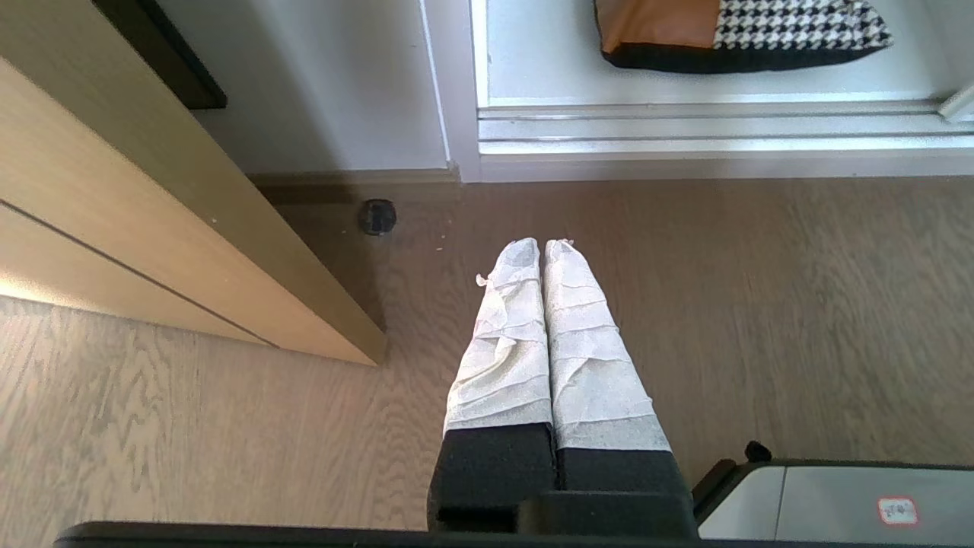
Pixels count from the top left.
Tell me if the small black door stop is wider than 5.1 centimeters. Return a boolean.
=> true
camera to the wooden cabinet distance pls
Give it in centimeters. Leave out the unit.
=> 31.5
